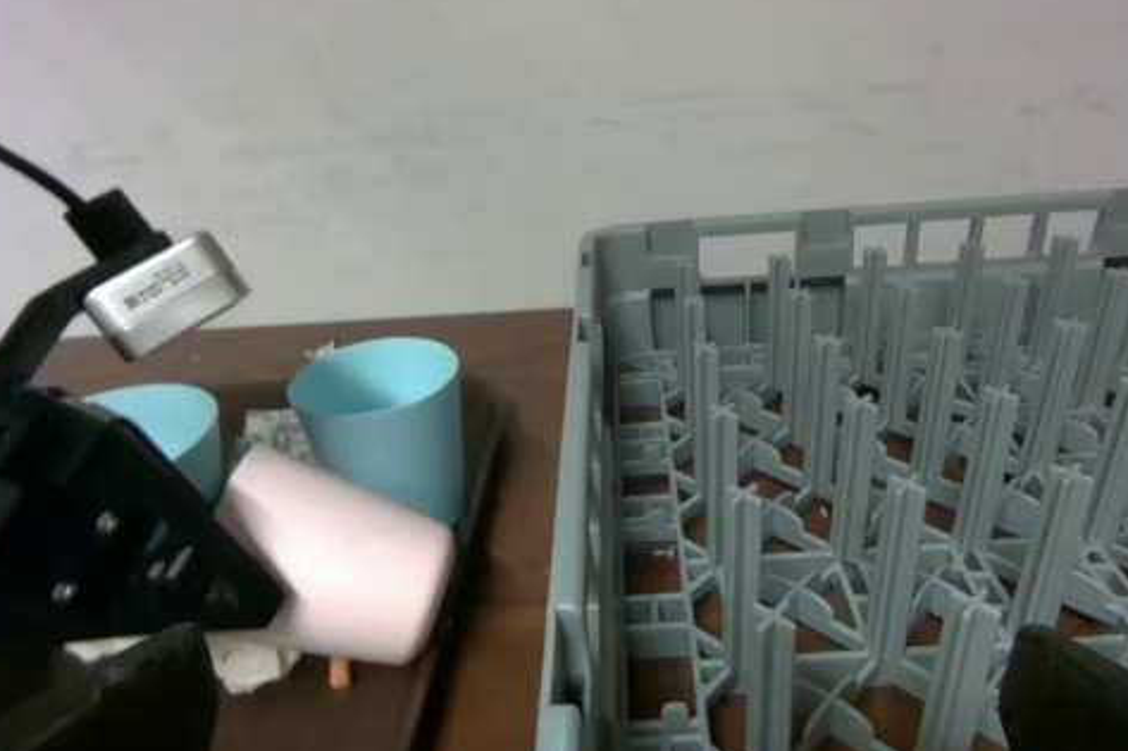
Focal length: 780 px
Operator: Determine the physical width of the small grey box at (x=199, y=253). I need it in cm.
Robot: Somewhere near 2.3 centimeters.
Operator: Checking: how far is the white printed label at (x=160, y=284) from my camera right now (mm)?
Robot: Its depth is about 232 millimeters.
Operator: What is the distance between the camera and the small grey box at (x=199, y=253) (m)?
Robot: Close to 0.238 meters.
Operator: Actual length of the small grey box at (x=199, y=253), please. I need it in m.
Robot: 0.042 meters, roughly.
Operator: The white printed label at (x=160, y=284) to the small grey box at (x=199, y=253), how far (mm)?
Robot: The distance is about 15 millimeters.
